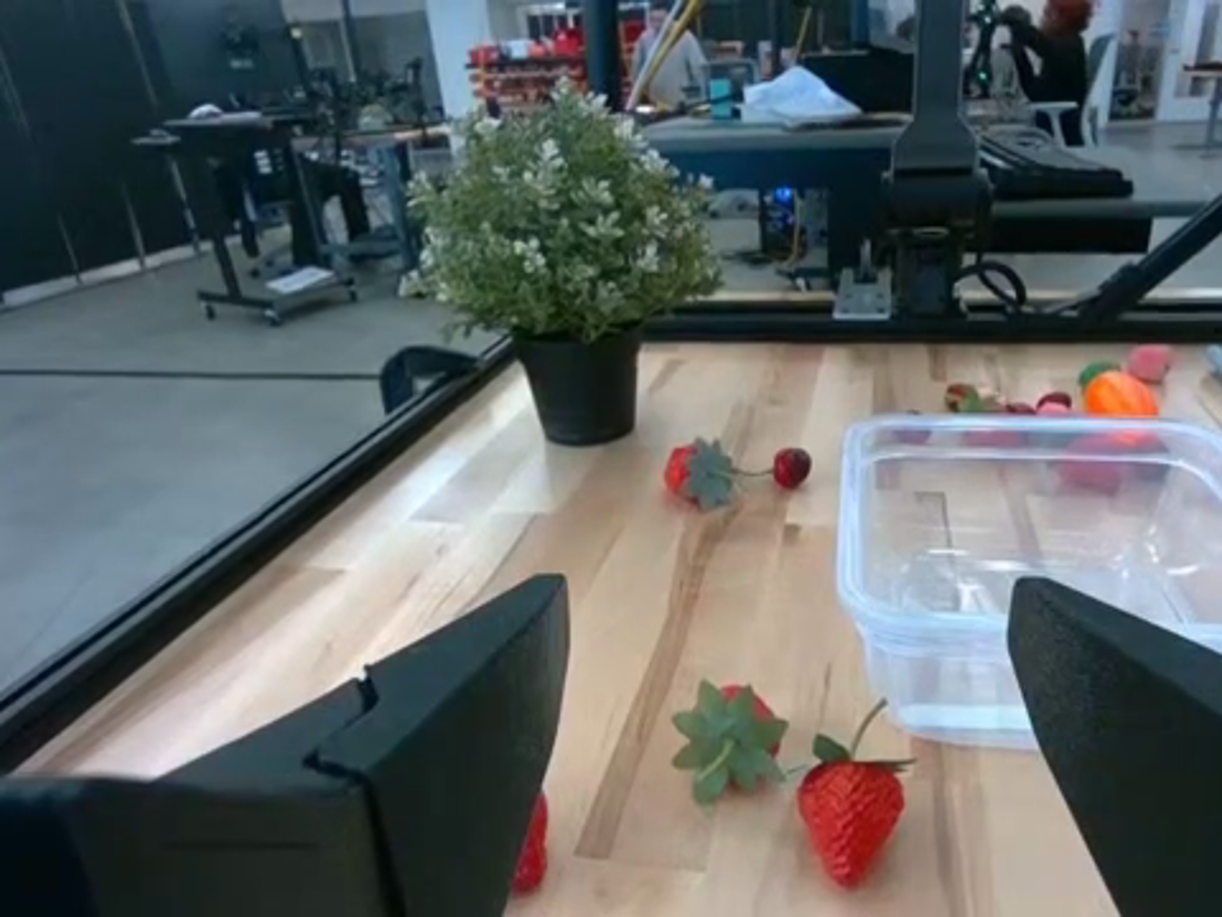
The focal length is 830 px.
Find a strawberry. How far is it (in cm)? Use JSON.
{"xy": [849, 798], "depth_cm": 25.5}
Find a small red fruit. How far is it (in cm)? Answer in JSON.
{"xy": [793, 462], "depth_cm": 47.8}
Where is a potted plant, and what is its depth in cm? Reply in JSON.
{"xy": [566, 250], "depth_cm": 46.8}
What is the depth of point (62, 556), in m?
1.89
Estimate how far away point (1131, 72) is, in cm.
389.1
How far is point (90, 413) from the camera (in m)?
2.67
